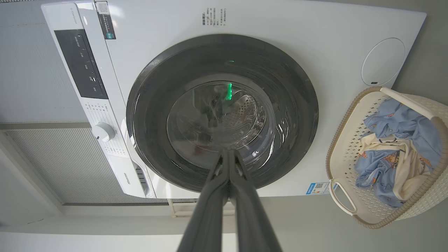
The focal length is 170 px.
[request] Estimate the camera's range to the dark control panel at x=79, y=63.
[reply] 0.359 m
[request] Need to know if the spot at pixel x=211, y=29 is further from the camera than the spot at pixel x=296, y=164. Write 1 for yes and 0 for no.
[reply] 0
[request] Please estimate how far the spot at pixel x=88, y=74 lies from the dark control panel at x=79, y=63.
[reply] 0.027 m
